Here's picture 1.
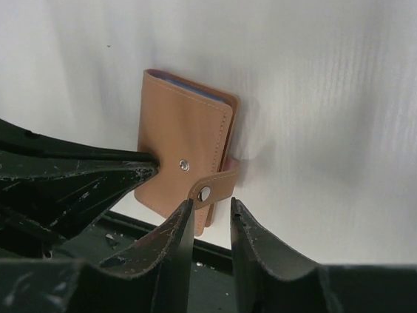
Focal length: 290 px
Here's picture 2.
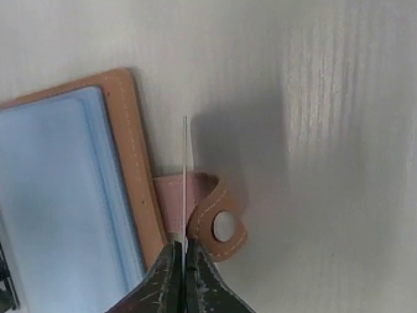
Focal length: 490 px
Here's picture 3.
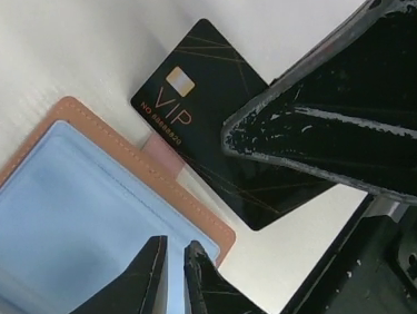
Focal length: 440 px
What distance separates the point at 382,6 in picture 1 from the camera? 128 millimetres
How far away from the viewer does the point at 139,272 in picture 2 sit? 183 millimetres
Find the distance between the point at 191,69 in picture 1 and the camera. 197 millimetres
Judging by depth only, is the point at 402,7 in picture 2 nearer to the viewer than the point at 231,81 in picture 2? yes
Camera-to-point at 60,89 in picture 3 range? 184 millimetres
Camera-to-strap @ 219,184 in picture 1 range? 173 millimetres
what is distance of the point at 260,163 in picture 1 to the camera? 186 millimetres
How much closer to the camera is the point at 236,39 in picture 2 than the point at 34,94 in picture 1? 167 millimetres
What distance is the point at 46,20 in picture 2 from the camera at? 189 millimetres
